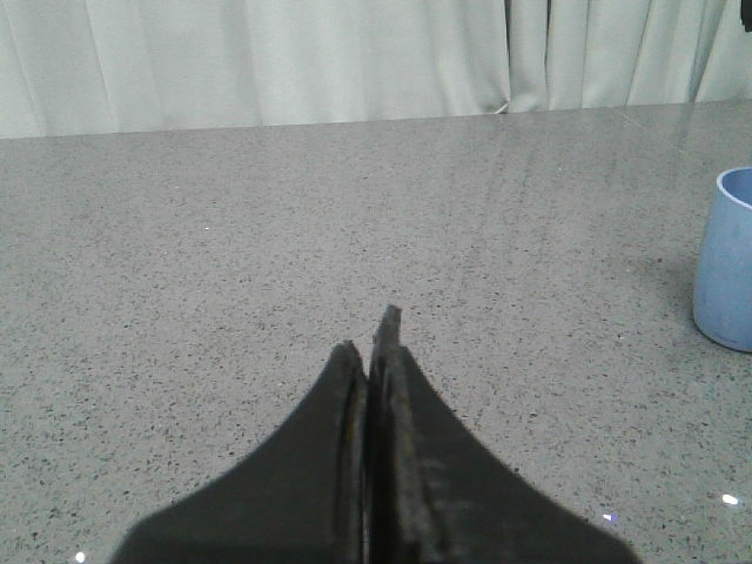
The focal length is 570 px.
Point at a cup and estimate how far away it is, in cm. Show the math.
Location: (724, 267)
Edge pixels: (722, 173), (722, 344)
Size in pixels = 344 - 173 = 171 px
Actual size ≈ 11.3 cm
Distance = focal length * actual size / size in pixels = 570 * 11.3 / 171 = 37.7 cm
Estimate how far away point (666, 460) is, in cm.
31.4
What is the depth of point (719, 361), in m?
0.379
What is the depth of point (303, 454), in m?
0.076
